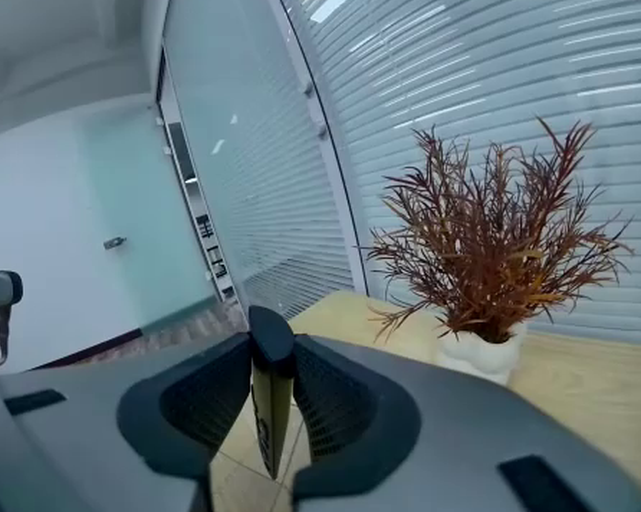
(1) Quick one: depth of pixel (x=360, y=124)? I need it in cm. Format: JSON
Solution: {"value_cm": 35.7}
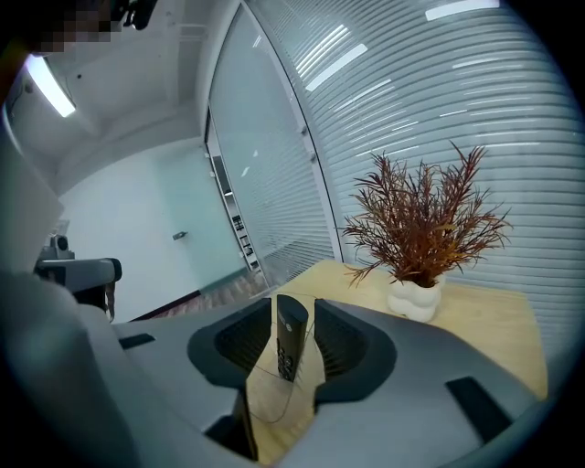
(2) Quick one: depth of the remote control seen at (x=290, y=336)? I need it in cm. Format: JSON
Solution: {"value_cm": 11.2}
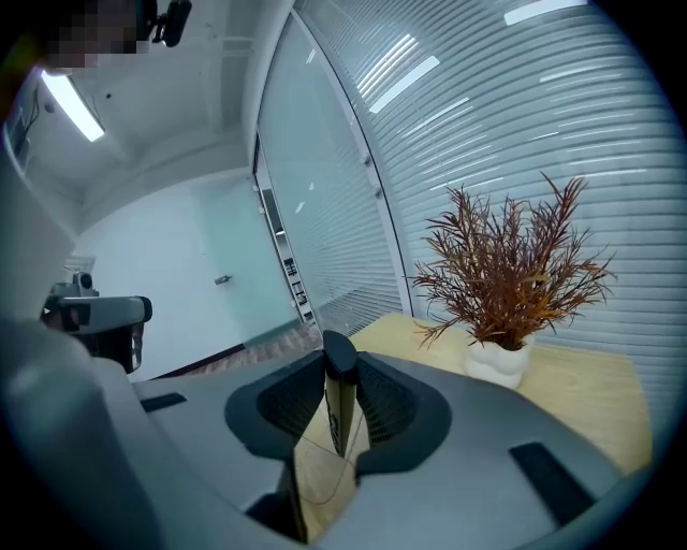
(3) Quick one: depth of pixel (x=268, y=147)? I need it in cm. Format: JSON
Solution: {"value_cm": 105.7}
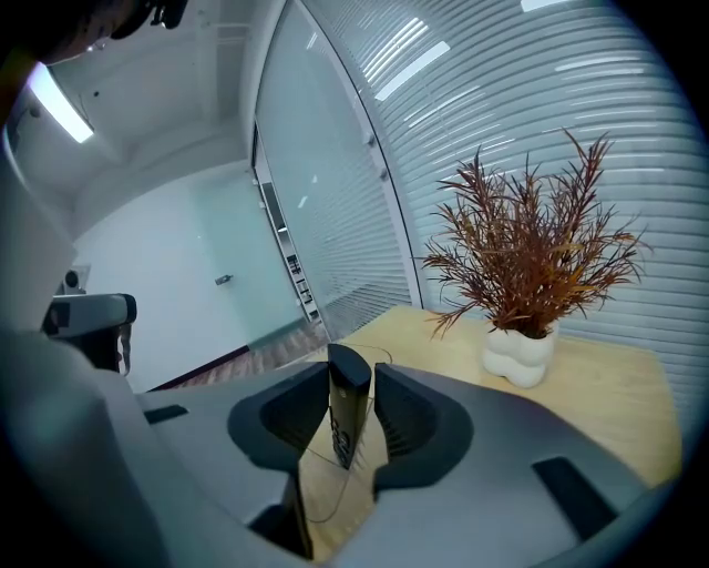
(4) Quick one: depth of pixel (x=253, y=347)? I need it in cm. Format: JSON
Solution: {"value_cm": 201.6}
